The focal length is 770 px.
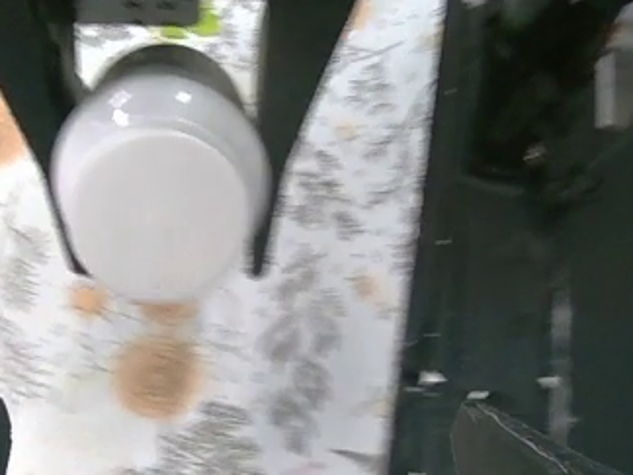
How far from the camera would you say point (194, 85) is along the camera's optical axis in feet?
0.588

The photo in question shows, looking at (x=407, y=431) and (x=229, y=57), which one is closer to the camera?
(x=407, y=431)

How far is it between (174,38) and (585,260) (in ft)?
0.854

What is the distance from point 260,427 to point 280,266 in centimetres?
8.4

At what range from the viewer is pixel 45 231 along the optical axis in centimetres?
38.0

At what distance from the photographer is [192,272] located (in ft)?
0.538

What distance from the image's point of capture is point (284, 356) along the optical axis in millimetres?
359

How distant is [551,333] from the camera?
0.383 m

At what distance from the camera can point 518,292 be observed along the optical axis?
0.394m

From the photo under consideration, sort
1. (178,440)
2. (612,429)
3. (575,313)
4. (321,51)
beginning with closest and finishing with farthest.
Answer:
1. (321,51)
2. (178,440)
3. (612,429)
4. (575,313)

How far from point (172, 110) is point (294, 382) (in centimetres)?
21.2

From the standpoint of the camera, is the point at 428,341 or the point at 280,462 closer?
the point at 280,462

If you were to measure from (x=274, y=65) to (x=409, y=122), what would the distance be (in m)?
0.258

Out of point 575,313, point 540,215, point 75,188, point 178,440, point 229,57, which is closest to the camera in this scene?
point 75,188

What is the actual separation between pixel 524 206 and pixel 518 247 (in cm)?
2.6

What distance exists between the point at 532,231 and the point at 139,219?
0.296 m

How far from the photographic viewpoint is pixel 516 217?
0.418 meters

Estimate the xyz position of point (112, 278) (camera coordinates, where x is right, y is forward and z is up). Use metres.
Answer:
(-0.044, 0.162, -0.009)

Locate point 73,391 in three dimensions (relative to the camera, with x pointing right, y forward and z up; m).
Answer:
(-0.111, 0.337, -0.070)

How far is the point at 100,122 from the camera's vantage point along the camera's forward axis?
0.529ft

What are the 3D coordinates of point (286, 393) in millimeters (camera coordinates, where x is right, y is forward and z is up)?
(-14, 349, -72)

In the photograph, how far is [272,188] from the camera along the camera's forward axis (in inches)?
8.68

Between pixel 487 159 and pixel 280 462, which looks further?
pixel 487 159
